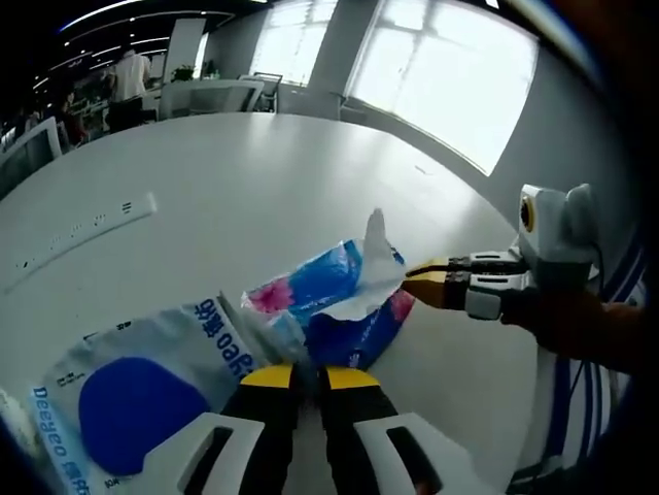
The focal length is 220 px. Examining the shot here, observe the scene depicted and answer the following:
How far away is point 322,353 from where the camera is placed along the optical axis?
11.5 cm

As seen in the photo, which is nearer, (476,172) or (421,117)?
(476,172)

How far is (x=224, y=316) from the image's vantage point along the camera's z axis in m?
0.155

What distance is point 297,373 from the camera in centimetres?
10.9

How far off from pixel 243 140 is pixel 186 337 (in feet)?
1.423

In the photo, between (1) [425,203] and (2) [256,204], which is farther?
(1) [425,203]

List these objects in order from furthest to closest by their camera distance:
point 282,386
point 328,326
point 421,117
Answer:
point 421,117 → point 328,326 → point 282,386

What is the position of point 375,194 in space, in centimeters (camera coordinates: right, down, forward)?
(9.4, -11.7, 36.3)

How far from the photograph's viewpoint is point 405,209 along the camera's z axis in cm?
36.0

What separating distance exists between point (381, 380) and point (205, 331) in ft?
0.484

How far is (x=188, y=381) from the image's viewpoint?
0.117m

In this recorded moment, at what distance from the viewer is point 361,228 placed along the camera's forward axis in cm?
28.5

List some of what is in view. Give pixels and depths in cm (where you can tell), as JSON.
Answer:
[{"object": "white tissue", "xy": [379, 248], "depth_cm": 13.4}, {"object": "white table", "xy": [257, 165], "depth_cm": 34.1}, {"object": "long white power strip", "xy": [82, 232]}]

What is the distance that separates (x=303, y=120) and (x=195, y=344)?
2.411 feet

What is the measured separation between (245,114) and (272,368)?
0.764 meters

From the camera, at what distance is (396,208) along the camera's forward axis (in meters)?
0.354

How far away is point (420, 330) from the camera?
20.0cm

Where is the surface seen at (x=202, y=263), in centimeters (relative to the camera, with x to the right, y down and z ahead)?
(-11.8, 0.2, 19.4)
